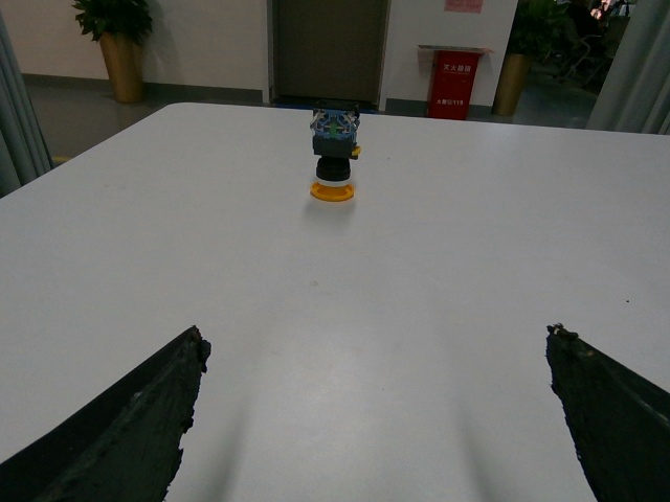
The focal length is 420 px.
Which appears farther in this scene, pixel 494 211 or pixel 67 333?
pixel 494 211

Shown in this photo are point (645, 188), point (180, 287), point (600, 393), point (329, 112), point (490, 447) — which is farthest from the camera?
point (645, 188)

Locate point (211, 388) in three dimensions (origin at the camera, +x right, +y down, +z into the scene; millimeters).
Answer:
(-56, 60, 191)

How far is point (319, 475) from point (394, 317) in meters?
0.104

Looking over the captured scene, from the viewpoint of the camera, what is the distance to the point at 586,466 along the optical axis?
87mm

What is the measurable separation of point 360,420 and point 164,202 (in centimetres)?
26.6

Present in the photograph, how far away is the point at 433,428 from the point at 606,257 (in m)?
0.228

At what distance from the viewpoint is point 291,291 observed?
0.258 metres

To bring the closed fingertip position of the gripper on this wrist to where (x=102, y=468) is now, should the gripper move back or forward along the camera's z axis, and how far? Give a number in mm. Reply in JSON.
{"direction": "back", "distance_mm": 39}

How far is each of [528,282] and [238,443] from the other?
0.212m

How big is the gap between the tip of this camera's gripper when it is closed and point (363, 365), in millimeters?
111

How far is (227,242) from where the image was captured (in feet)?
1.004

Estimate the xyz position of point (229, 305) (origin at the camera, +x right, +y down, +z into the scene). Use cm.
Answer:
(-6.1, 2.8, 24.3)

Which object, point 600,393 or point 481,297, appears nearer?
point 600,393

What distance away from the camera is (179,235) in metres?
0.312

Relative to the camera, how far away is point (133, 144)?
0.491 m

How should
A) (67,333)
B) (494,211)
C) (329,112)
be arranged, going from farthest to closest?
1. (494,211)
2. (329,112)
3. (67,333)

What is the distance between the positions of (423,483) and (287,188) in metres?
0.289

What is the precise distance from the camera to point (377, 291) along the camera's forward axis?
10.35 inches

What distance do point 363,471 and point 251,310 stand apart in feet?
0.370

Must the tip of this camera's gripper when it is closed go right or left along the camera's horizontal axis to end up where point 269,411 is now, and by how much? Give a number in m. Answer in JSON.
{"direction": "left", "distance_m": 0.037}

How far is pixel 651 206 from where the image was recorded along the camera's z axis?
0.409 metres

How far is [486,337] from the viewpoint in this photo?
0.757 feet

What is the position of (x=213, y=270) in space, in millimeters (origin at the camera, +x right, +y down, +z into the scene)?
(-80, 8, 275)

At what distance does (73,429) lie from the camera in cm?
6.6

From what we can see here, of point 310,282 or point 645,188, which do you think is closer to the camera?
point 310,282

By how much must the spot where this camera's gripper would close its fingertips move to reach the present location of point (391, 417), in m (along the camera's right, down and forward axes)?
(0.016, 0.049, 0.080)
